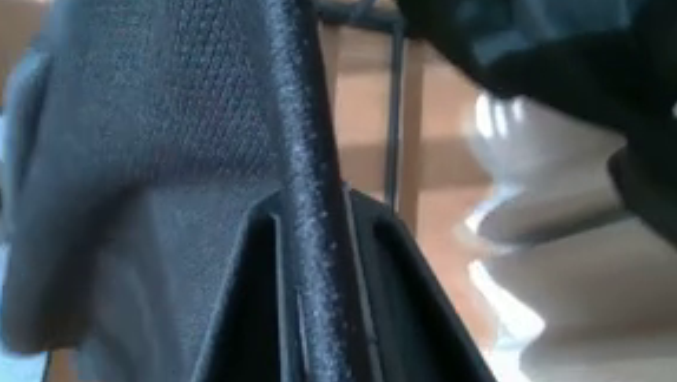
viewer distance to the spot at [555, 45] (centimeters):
59
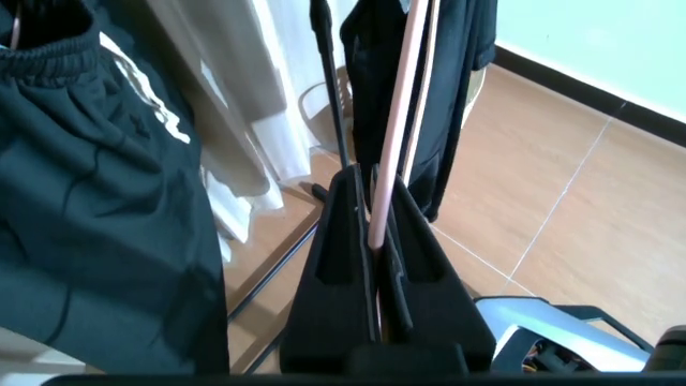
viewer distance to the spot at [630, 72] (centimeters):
122
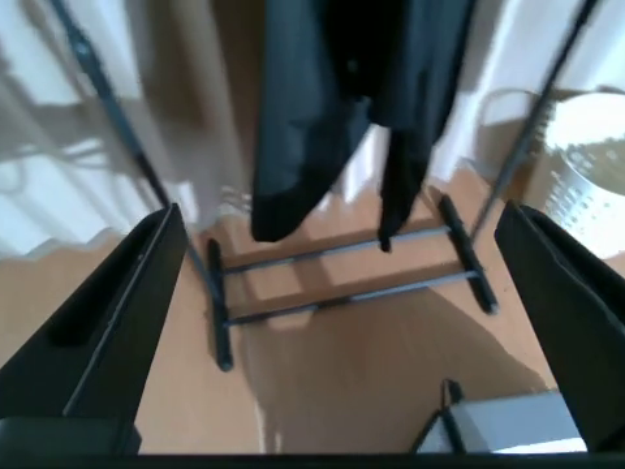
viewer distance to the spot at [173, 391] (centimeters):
113
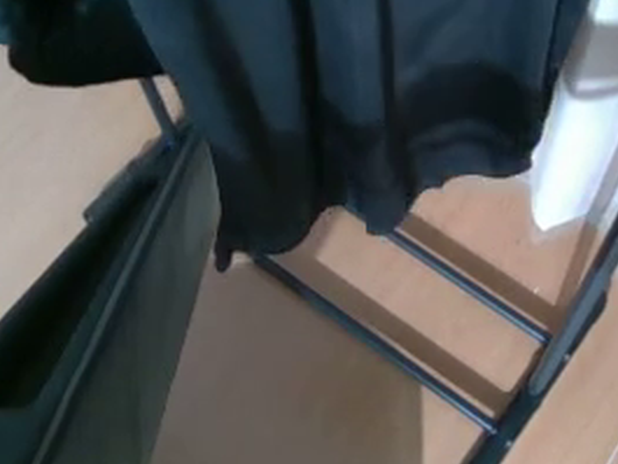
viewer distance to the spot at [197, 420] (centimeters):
117
